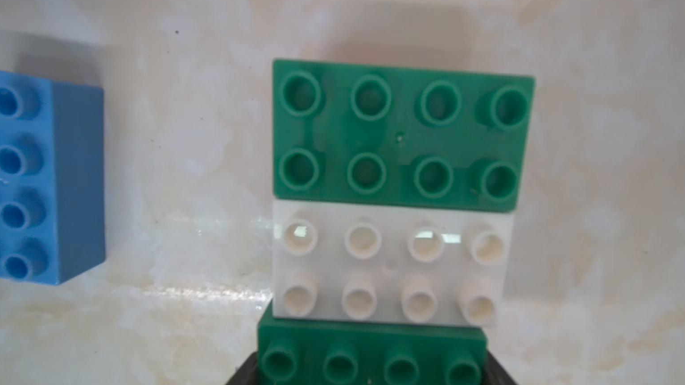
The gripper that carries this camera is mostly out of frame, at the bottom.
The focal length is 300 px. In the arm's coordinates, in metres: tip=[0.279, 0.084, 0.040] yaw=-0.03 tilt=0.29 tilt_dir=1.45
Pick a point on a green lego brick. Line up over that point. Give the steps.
Green lego brick: pixel (370, 360)
Spot straight below the gripper: (369, 374)
Offset right in the picture ≈ 0.000 m
Offset up in the picture ≈ 0.012 m
Picture right, in the arm's axes = (cos(yaw), sin(yaw)) = (cos(-0.03), sin(-0.03)) = (1.000, -0.030)
Picture up, in the arm's axes = (-sin(yaw), cos(yaw)) = (0.030, 1.000)
Move = offset right * picture right + offset up * picture up = 0.000 * (1.000, -0.030) + 0.012 * (0.030, 1.000) = (0.000, 0.012) m
Goal = tip + move = (0.279, 0.084) + (0.000, 0.012) = (0.279, 0.096) m
Distance to move = sqrt(0.000^2 + 0.012^2) = 0.012 m
Lined up before moving (within 0.02 m)? 0.012 < 0.02, so yes
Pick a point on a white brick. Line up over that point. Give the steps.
White brick: pixel (388, 267)
Spot straight below the gripper: (369, 374)
Offset right in the picture ≈ 0.005 m
Offset up in the picture ≈ 0.036 m
Picture right, in the arm's axes = (cos(yaw), sin(yaw)) = (cos(-0.03), sin(-0.03)) = (1.000, -0.030)
Picture up, in the arm's axes = (-sin(yaw), cos(yaw)) = (0.030, 1.000)
Move = offset right * picture right + offset up * picture up = 0.005 * (1.000, -0.030) + 0.036 * (0.030, 1.000) = (0.006, 0.036) m
Goal = tip + move = (0.279, 0.084) + (0.006, 0.036) = (0.285, 0.120) m
Distance to move = sqrt(0.006^2 + 0.036^2) = 0.036 m
Lined up before moving (within 0.02 m)? 0.036 >= 0.02, so no
